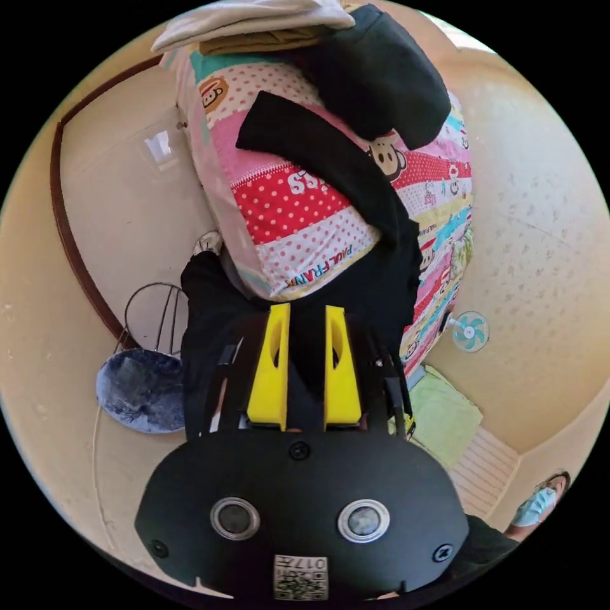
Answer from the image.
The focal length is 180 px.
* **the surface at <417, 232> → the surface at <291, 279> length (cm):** 50.1
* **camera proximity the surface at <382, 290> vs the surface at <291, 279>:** surface at <291, 279>
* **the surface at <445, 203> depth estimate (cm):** 65.6
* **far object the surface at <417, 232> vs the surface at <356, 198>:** surface at <417, 232>
